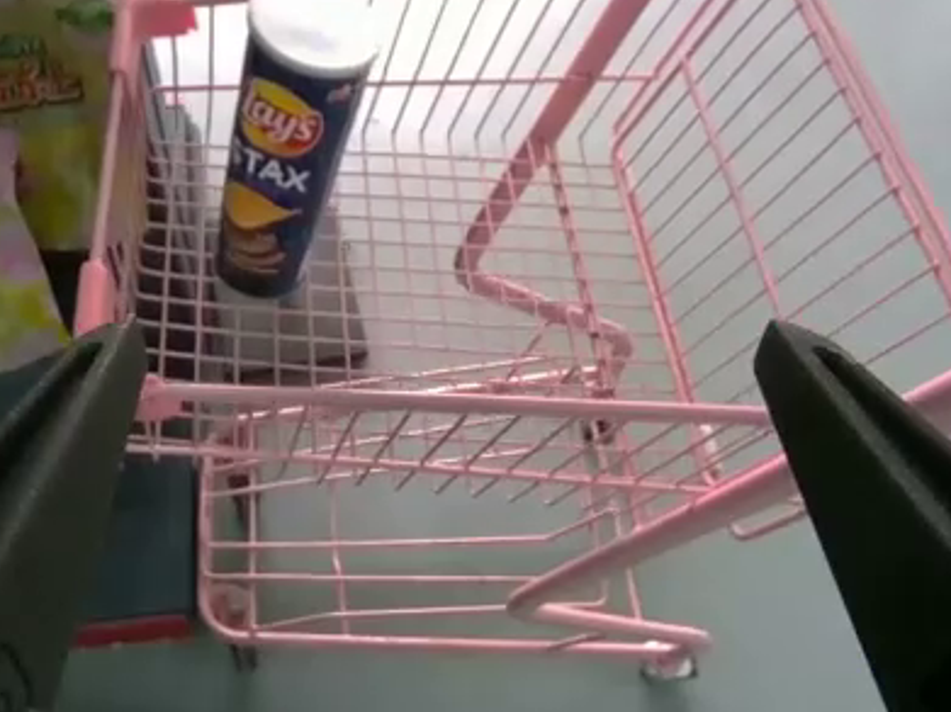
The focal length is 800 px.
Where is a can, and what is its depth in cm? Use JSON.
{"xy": [273, 142], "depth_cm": 43.2}
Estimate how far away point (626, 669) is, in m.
1.077
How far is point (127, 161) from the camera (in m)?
0.491
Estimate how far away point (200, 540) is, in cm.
94.9
